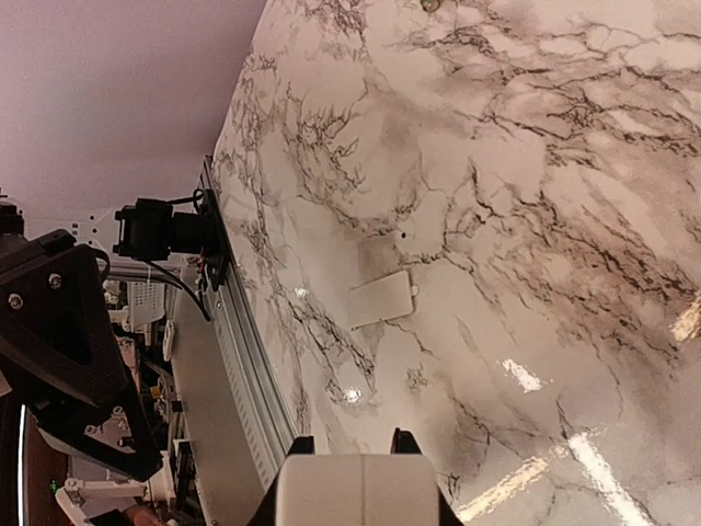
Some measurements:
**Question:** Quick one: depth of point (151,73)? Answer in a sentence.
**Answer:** It's about 54.8 centimeters away.

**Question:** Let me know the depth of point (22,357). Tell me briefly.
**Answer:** Somewhere near 10.2 centimeters.

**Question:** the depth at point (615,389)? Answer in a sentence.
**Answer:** Its depth is about 10.5 centimeters.

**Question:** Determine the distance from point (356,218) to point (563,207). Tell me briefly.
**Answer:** About 14.2 centimeters.

